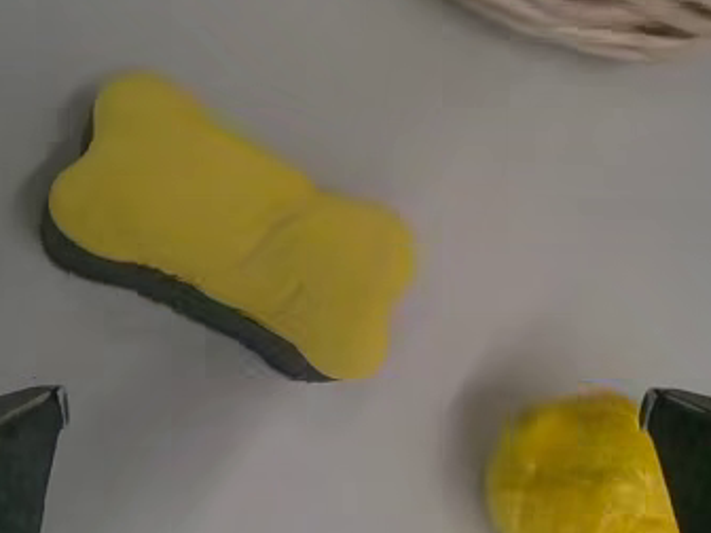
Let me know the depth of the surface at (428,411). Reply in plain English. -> Close to 19.3 centimeters.
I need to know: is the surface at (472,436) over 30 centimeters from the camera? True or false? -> false
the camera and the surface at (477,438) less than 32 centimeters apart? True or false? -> true
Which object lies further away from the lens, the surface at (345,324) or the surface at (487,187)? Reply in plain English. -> Probably the surface at (487,187).
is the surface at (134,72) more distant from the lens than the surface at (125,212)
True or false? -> true
